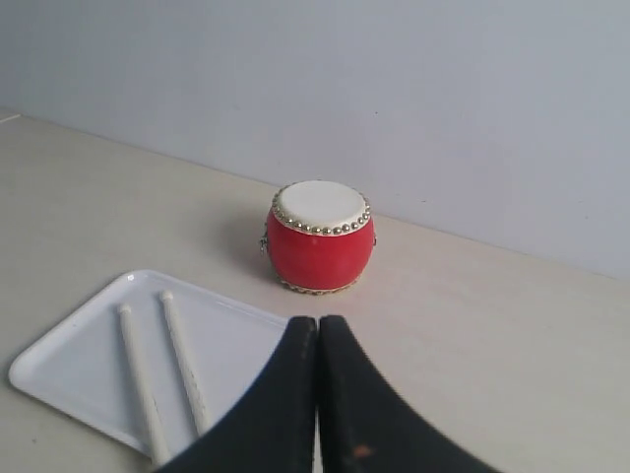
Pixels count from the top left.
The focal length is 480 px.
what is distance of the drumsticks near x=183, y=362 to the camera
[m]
I'd say 0.489 m.

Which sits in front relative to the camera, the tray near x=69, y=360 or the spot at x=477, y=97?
It's the tray near x=69, y=360.

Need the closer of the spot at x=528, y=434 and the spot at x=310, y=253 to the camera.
Going with the spot at x=528, y=434.

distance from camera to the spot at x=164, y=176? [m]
About 0.809 m from the camera.

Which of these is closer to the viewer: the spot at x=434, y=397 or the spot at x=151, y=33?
I'd say the spot at x=434, y=397.

